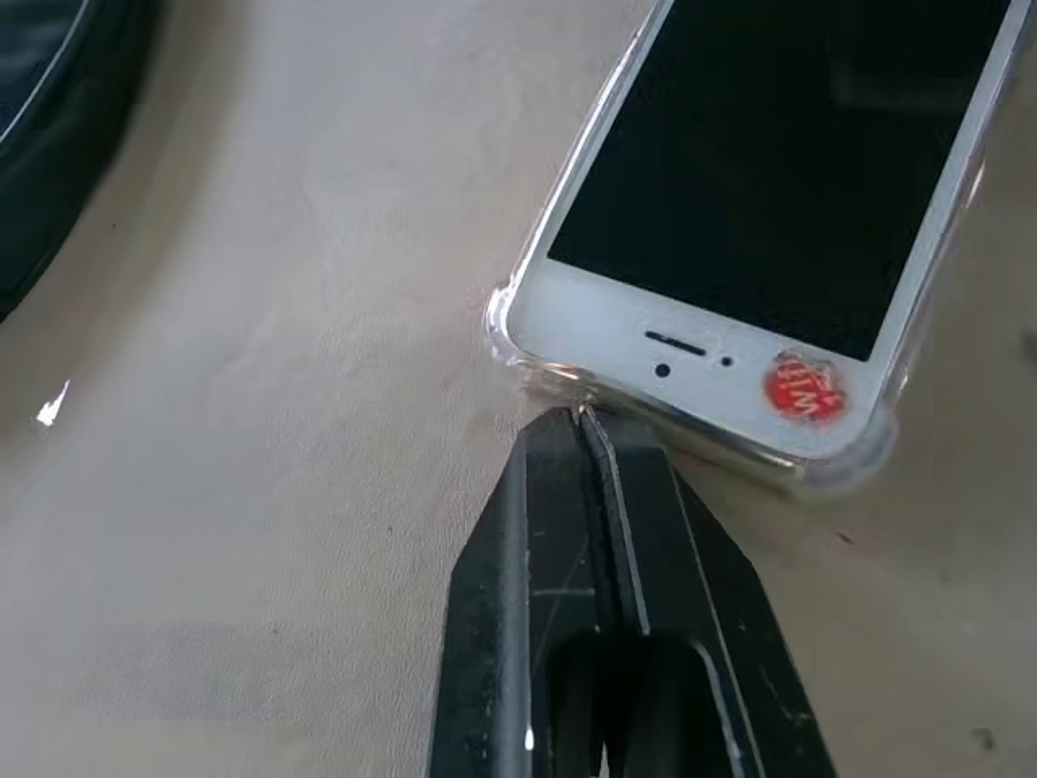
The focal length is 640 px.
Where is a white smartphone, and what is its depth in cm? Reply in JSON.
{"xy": [762, 299], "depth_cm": 9.5}
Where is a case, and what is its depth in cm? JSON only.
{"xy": [801, 477], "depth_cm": 8.7}
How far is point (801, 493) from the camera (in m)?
0.09
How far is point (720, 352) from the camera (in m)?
0.09
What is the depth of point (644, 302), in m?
0.10
